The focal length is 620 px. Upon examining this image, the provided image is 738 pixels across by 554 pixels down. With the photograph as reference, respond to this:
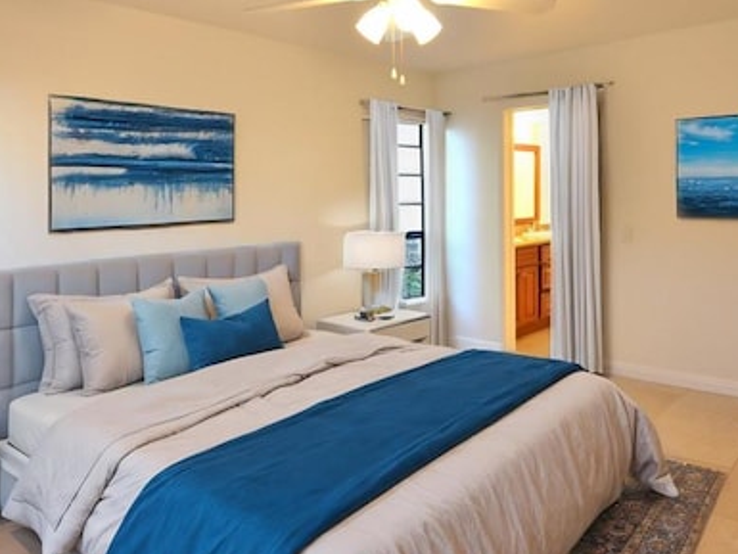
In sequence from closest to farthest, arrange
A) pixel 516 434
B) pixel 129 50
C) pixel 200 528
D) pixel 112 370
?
pixel 200 528 → pixel 516 434 → pixel 112 370 → pixel 129 50

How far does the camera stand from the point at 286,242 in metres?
4.48

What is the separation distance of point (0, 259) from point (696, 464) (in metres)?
3.76

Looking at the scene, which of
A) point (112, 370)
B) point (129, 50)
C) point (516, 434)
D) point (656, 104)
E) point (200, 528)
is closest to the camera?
point (200, 528)

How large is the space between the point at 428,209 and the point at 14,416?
3.67 meters

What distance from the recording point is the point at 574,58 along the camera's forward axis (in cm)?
476

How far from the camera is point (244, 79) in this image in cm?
418

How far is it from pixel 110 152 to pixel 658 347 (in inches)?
158

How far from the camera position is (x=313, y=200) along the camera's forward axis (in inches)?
185

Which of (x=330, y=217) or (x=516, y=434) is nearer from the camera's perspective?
(x=516, y=434)

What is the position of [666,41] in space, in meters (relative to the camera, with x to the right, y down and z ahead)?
(2.15, -1.70, 4.29)

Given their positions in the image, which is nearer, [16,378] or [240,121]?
[16,378]

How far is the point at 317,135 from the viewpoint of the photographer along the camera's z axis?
468 cm

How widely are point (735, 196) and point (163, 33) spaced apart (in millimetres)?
3888

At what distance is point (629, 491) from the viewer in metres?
2.98

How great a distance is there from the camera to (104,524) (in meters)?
2.11

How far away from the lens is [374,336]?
11.8 feet

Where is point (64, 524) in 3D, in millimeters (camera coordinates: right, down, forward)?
(-1041, 845, 2197)

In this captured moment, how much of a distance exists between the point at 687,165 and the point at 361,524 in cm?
379

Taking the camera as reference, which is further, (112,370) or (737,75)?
(737,75)

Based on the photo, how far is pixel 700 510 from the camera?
2773 mm

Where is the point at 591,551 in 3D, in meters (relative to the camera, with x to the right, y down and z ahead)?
(0.91, 1.11, 2.51)

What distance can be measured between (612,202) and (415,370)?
267cm
